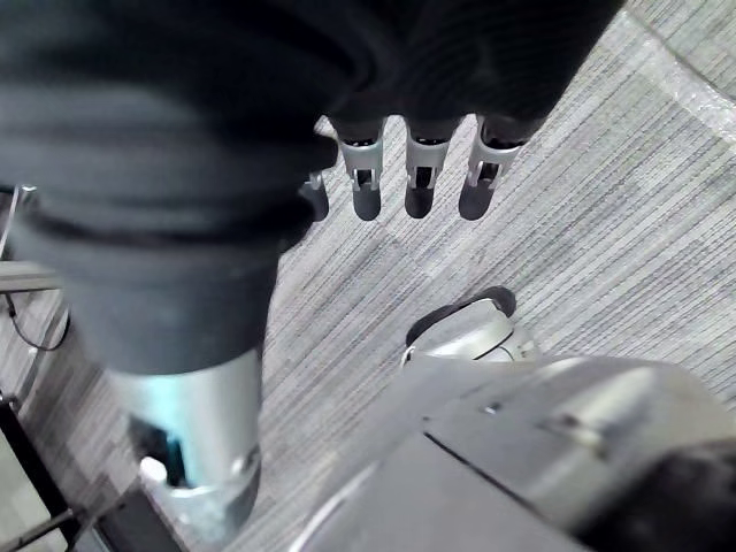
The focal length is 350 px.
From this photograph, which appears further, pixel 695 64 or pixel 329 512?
pixel 695 64

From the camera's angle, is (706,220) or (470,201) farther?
(706,220)

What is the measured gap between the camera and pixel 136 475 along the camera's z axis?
3.313 ft

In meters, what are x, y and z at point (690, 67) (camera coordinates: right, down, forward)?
(0.413, -0.277, 0.422)

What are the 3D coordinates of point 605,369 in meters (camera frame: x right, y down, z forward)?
(0.111, 0.036, 0.157)

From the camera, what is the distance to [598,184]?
47.3 cm

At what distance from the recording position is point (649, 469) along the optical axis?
0.328 feet

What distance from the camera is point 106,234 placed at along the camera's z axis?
4.9cm

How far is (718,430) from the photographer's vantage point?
0.13 meters

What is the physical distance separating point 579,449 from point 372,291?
513mm

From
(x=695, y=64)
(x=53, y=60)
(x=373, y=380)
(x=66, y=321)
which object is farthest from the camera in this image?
(x=66, y=321)

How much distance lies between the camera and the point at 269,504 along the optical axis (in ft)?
2.54

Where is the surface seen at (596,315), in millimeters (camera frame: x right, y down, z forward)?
(333, 37, 489)

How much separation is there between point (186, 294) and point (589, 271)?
554 millimetres

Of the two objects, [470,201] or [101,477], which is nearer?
[470,201]

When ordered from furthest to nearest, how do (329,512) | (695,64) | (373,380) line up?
(373,380) > (695,64) > (329,512)

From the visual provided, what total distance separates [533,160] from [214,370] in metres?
0.55

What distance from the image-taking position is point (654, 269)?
46.1cm

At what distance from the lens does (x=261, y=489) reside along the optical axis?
0.77 meters

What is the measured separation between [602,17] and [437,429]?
0.454 feet

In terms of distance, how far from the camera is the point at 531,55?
0.204ft

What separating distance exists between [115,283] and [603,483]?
129 mm

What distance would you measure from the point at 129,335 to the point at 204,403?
2.0 cm
